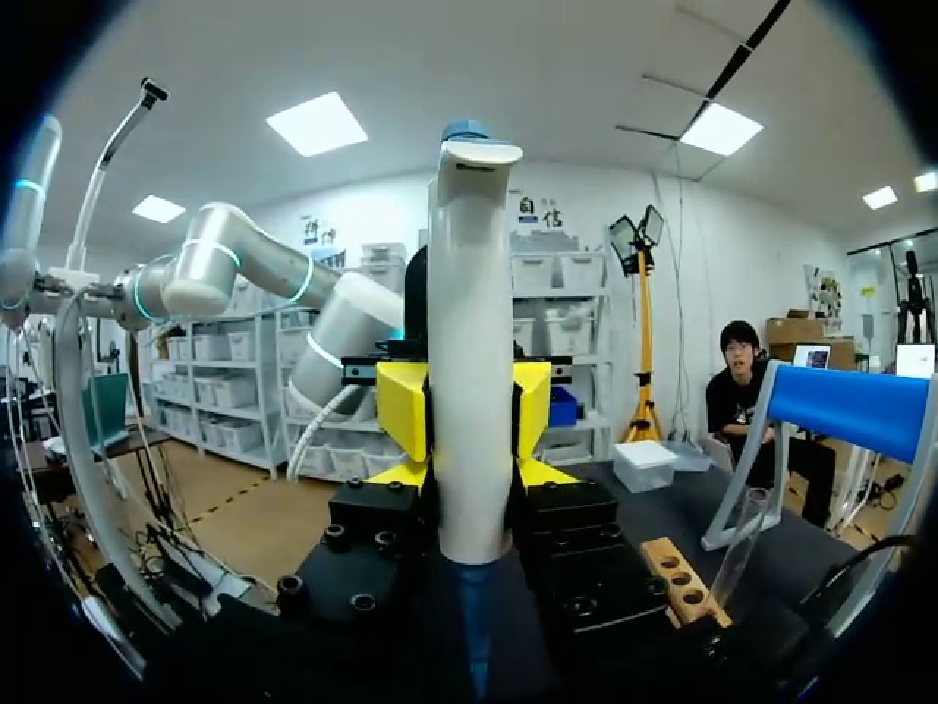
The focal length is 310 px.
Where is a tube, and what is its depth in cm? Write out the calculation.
Location: (471, 348)
Edges: (428, 349), (511, 352)
Size in pixels = √((511 - 428)² + (352 - 349)²) = 83 px
Real size ≈ 2.2 cm
Distance from the camera = focal length × real size / size in pixels = 310 × 2.2 / 83 = 8.2 cm
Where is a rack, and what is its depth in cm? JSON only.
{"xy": [268, 455], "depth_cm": 198.6}
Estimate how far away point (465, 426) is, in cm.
7.9
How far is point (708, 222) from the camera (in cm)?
223.8
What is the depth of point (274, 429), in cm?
214.5
